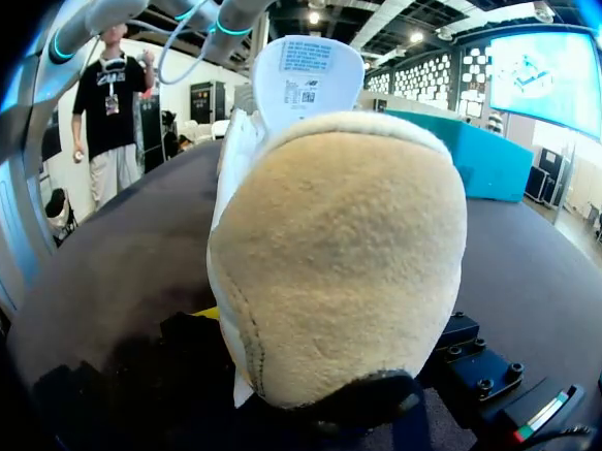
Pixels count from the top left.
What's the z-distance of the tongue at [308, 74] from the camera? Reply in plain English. The distance from the camera to the tongue at [308, 74] is 12.2cm.
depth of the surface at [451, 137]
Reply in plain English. The photo places the surface at [451, 137] at a depth of 29.1cm.
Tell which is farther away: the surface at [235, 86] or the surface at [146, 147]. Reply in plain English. In this photo, of the surface at [235, 86] and the surface at [146, 147], the more distant one is the surface at [235, 86].
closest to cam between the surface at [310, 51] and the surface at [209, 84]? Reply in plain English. Of the two, the surface at [310, 51] and the surface at [209, 84], the one nearest the camera is the surface at [310, 51].
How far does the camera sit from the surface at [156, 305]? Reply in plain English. From the lens, the surface at [156, 305] is about 13.1cm away.
